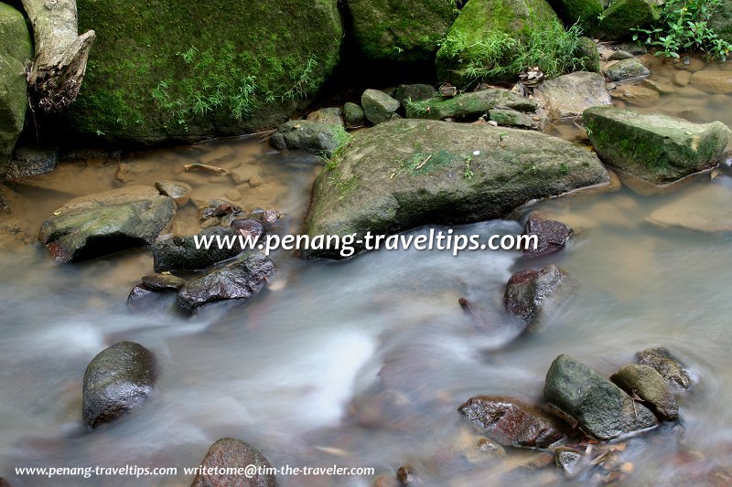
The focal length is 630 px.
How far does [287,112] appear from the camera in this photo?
6.87 m

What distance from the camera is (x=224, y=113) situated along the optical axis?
21.7 feet

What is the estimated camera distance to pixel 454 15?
276 inches

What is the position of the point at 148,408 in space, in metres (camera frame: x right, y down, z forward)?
(-1.37, 1.04, 3.97)

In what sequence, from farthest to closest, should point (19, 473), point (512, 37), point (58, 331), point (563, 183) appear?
point (512, 37) > point (563, 183) > point (58, 331) > point (19, 473)

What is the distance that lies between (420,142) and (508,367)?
2298 millimetres

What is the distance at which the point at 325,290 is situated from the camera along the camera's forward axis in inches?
195

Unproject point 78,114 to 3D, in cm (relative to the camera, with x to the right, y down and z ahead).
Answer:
(-283, -127, 620)

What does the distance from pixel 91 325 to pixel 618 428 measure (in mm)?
3628

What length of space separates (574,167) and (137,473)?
13.6 ft

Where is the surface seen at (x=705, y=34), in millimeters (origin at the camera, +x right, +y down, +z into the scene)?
(4087, -2519, 7586)

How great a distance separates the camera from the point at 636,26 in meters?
7.73

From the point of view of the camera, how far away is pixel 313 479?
11.4 ft

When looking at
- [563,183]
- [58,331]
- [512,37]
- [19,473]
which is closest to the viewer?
[19,473]

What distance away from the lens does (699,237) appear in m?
4.98

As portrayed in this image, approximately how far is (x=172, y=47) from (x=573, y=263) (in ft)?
14.2

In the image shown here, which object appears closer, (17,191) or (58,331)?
(58,331)

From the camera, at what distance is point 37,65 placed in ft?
17.2

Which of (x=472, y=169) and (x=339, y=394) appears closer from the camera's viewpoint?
(x=339, y=394)

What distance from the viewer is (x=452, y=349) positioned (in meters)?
4.26

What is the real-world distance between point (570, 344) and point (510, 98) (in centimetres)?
318

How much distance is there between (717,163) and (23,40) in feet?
20.2

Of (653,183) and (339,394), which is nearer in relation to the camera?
(339,394)
